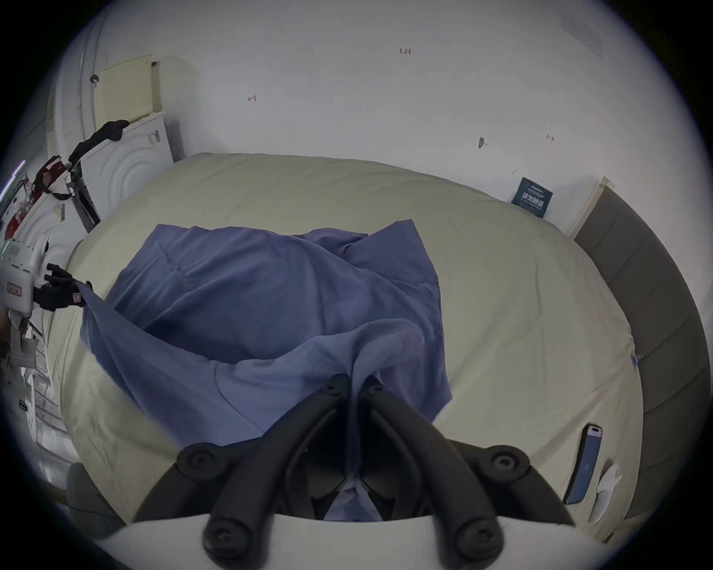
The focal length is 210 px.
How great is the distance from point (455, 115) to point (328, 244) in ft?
2.34

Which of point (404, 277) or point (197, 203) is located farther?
point (197, 203)

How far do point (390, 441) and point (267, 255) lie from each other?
31.5 cm

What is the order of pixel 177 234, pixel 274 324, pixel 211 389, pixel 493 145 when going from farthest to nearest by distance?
pixel 493 145, pixel 177 234, pixel 274 324, pixel 211 389

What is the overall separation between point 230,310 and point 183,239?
24.1 cm

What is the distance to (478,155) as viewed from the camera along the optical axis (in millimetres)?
623

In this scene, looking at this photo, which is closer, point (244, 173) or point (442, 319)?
point (442, 319)

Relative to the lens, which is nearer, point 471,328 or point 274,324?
point 274,324

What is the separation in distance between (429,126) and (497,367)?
31.15 inches

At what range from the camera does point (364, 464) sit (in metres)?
0.08

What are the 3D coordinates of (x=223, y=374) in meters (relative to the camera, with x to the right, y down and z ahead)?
(-0.142, 0.095, 0.184)

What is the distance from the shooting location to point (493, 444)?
17.1 cm

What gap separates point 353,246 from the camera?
12.24 inches

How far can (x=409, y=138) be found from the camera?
65.8 centimetres

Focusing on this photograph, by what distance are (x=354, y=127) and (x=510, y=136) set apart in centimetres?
60.7

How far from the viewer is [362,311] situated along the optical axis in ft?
0.88

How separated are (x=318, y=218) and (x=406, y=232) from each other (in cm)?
19.5

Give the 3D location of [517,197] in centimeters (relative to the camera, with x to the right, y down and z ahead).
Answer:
(67.7, -37.2, 67.2)

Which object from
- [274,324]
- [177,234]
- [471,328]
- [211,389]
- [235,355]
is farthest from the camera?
[177,234]

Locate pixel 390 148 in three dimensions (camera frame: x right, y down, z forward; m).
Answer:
(0.130, -0.534, 0.705)

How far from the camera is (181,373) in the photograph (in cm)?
17.3

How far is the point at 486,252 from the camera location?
1.292 ft

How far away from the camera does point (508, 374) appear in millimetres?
228
